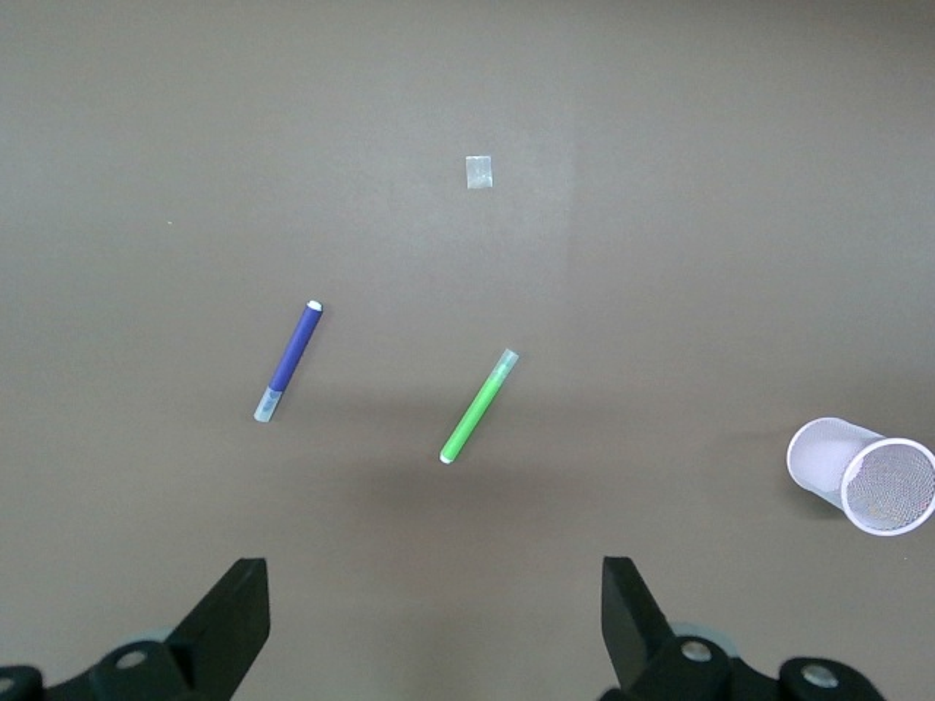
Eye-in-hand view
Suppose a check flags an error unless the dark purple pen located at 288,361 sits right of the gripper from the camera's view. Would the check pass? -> no
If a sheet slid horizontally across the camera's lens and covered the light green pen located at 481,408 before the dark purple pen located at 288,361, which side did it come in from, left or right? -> right
